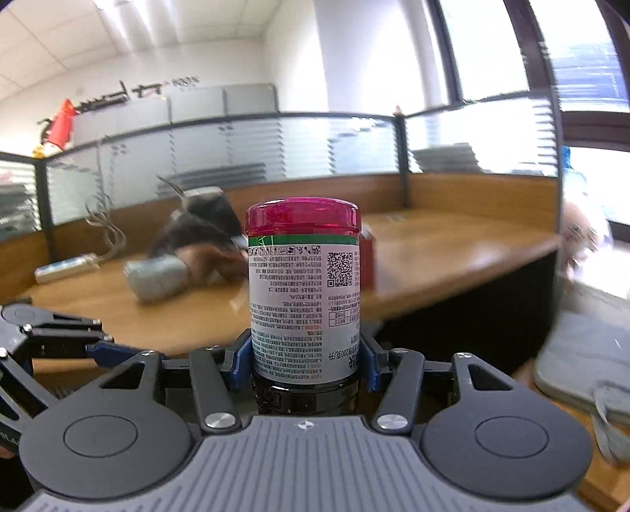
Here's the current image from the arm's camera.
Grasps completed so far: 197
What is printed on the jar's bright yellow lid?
The lid isn't yellow; it's pinkish-red.
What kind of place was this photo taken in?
It looks like an office with wooden desks and glass partitions.
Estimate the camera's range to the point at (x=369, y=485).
About 38 millimeters.
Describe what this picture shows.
A dark gripper holds a jar with a pinkish-red lid and a white printed label, with a blurry wooden desk, partitions and windows behind it.
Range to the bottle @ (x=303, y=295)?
About 94 millimeters.
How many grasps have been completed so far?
197 grasps
